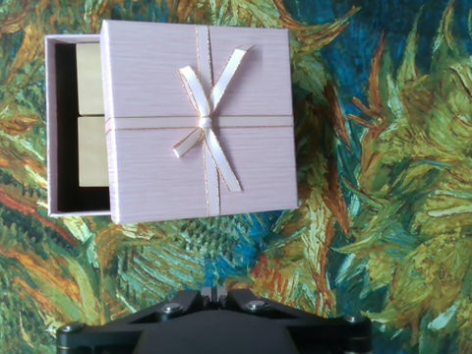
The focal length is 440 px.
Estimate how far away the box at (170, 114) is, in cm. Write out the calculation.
Actual span ≈ 14.8 cm
Endpoints: (169, 23), (173, 218)
Apparent span = √((173 - 169)² + (218 - 23)²) = 195 px
Depth = focal length · actual span / apparent span = 440 · 14.8 / 195 = 33.4 cm
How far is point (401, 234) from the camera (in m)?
0.423
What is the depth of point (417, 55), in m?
0.428
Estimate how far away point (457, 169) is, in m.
0.425
